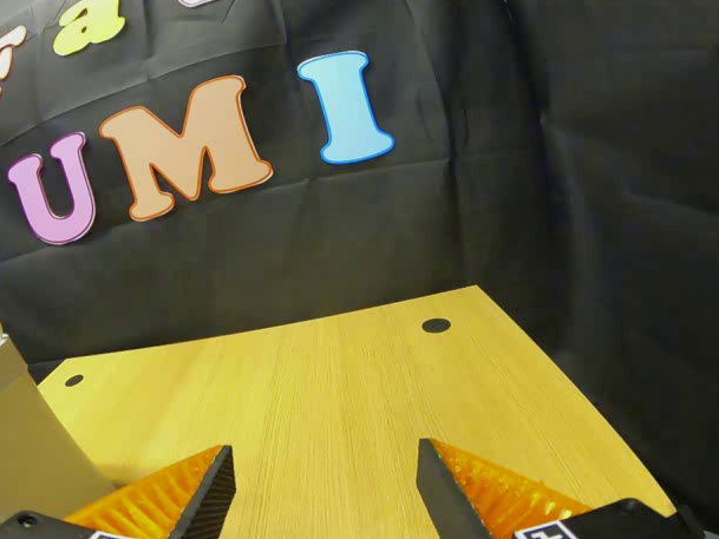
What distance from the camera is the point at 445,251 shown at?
92.4 centimetres

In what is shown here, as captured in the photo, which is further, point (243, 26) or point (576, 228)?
point (576, 228)

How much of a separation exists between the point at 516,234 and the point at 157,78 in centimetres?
97.1

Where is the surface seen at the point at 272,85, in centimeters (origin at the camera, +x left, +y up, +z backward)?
(18.0, 48.3, -78.3)

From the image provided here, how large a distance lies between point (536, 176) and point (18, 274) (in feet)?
4.697

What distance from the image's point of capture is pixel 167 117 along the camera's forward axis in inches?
30.06

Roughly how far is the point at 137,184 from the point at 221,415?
0.641 meters

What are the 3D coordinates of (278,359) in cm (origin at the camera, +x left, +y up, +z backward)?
(14.6, -18.3, -68.0)

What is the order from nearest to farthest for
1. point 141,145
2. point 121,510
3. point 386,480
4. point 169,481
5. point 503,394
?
point 121,510 < point 169,481 < point 386,480 < point 503,394 < point 141,145

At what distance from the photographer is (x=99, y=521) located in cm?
6.8

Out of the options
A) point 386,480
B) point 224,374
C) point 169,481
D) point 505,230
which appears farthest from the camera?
point 505,230

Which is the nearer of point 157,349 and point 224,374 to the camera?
point 224,374

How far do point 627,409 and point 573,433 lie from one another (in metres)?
0.700

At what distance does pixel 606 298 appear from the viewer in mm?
858

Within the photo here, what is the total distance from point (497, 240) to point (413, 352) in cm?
45.7

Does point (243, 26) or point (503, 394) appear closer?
point (503, 394)

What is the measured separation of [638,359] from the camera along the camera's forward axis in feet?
2.556

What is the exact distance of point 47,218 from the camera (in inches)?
29.94

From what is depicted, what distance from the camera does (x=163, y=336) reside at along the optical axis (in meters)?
0.905

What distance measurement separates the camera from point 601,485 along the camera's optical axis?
28.9cm

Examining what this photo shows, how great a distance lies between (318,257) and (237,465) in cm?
58.1

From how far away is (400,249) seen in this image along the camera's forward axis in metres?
0.912

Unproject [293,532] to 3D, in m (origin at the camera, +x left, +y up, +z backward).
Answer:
(0.057, -0.292, -0.297)
